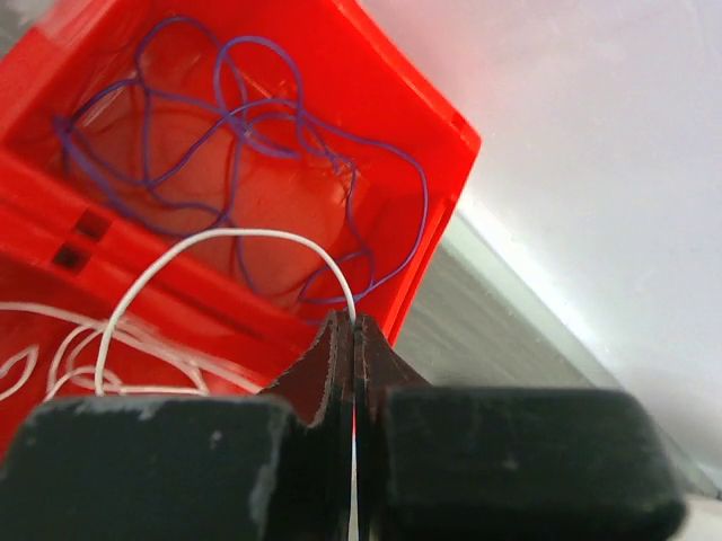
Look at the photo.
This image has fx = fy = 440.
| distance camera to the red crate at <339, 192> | 24 centimetres |
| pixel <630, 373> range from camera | 42 centimetres |
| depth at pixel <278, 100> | 21 centimetres |
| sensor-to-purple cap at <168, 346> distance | purple cap not visible |
